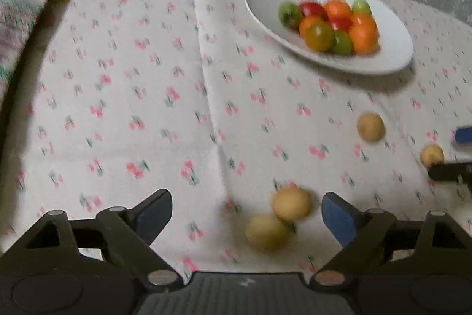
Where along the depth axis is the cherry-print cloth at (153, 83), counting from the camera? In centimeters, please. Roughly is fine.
26 cm
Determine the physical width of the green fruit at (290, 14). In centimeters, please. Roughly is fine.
3 cm
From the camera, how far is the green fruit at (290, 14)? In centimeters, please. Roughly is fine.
28 cm
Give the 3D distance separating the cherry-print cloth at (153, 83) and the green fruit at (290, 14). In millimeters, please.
160 mm
